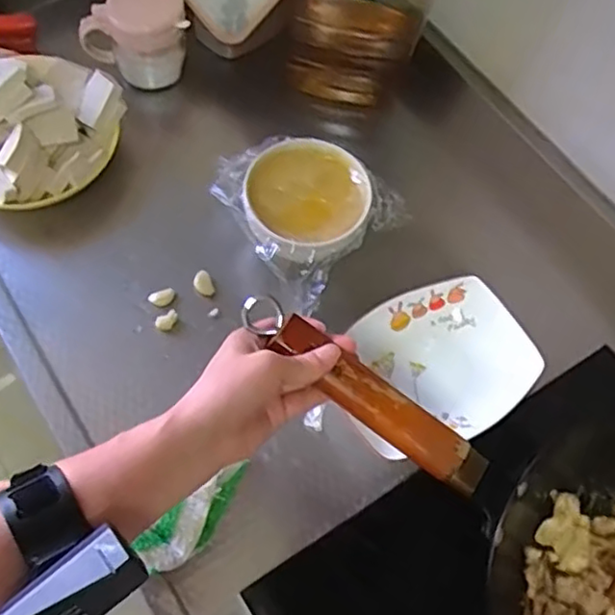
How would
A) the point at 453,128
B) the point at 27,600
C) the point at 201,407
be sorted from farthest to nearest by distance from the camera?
the point at 453,128, the point at 201,407, the point at 27,600

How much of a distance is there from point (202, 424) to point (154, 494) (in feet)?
0.16

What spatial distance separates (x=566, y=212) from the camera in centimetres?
79.9

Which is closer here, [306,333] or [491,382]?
[306,333]

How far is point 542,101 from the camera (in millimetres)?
713

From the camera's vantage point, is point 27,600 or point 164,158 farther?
point 164,158

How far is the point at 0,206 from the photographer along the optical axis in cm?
62.7

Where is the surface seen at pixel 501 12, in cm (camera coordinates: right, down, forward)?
(19.2, -29.4, 69.0)

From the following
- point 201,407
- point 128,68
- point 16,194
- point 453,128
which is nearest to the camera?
point 201,407

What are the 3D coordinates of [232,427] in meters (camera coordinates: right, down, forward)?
(-0.045, 0.071, 0.375)

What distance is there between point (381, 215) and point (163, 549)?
380 millimetres

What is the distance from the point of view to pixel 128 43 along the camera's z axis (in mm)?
709

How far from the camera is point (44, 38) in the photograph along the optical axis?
0.82 m

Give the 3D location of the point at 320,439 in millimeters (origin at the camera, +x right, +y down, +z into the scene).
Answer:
(12, 124, 599)

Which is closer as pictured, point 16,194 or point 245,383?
point 245,383

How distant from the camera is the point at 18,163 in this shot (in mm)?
623

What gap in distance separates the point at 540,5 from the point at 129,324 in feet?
1.67

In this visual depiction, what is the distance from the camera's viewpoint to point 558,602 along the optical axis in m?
0.48

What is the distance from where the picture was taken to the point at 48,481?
320 millimetres

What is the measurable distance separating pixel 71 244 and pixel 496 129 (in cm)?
51.1

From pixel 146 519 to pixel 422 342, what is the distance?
14.35 inches

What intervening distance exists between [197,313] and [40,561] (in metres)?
0.37

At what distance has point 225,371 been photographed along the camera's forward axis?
384 mm
